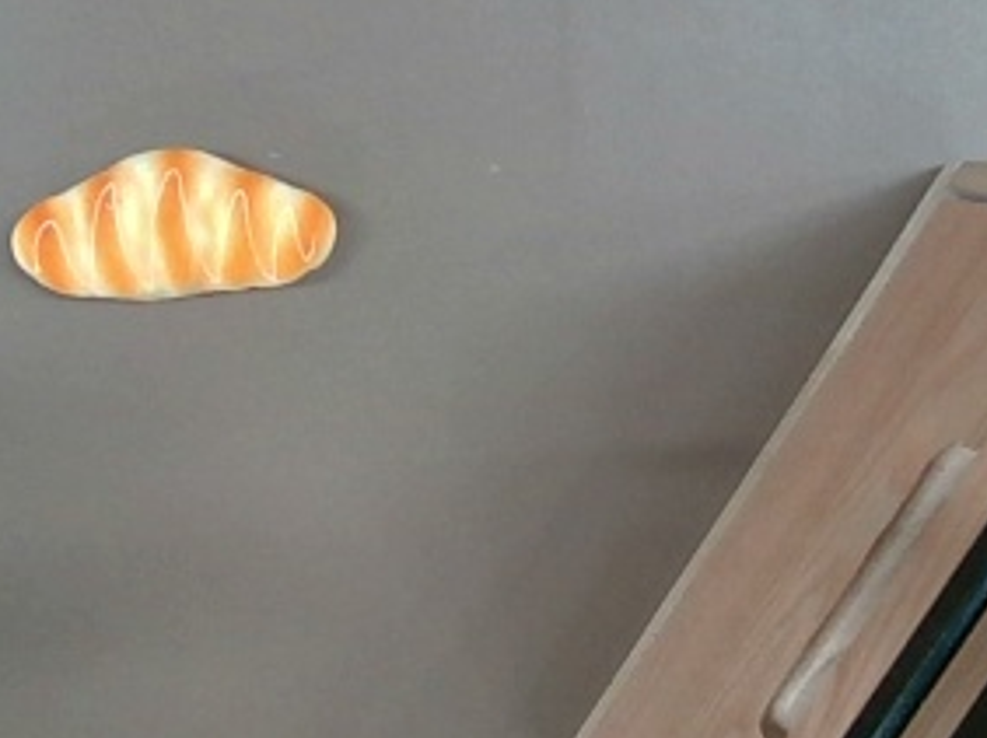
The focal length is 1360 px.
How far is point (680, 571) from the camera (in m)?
0.62
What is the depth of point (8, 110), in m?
0.59
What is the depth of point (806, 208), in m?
0.60
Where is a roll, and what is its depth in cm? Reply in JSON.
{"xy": [173, 232], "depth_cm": 57.2}
